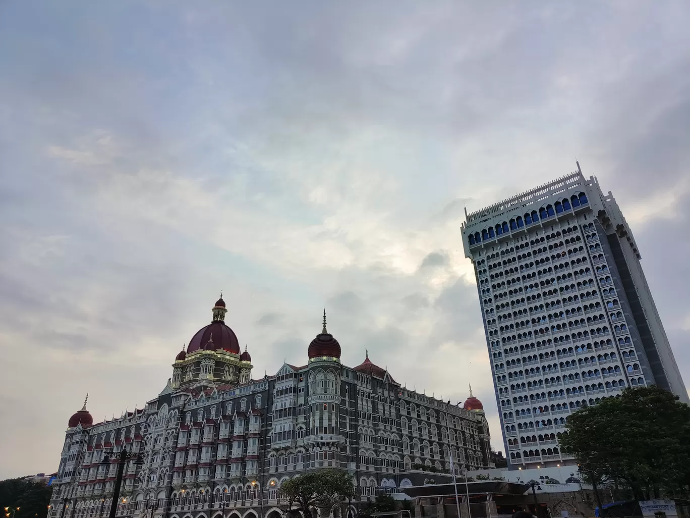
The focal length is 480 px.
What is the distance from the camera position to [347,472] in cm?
7256

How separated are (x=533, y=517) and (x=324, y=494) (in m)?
52.5

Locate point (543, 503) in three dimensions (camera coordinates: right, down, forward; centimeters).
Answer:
(3113, 3824, 7488)

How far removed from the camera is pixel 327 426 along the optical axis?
73.7 metres

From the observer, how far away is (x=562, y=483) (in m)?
74.9

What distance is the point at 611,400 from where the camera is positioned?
57500 mm

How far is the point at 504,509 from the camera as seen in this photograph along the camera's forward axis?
77812 millimetres

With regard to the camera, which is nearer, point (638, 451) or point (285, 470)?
point (638, 451)

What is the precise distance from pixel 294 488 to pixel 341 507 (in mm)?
8099

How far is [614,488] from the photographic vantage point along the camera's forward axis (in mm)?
68938

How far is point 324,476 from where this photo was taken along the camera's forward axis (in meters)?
61.4

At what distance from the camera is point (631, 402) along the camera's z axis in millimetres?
56281

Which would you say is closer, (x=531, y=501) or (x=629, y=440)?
(x=629, y=440)

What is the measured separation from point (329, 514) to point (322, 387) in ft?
58.8

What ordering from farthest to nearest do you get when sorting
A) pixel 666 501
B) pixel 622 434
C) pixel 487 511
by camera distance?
pixel 487 511, pixel 622 434, pixel 666 501

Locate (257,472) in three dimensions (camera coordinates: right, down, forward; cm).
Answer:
(-1452, 3535, 7938)

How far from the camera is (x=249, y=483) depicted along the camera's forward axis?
79875mm

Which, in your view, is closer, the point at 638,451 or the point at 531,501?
the point at 638,451

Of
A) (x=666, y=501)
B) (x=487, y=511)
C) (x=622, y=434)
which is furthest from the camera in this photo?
(x=487, y=511)

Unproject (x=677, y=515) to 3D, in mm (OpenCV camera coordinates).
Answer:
(30474, 23532, 43906)

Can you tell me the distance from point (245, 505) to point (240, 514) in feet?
6.11

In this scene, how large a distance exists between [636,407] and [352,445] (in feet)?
135

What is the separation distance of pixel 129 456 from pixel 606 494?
66.6m
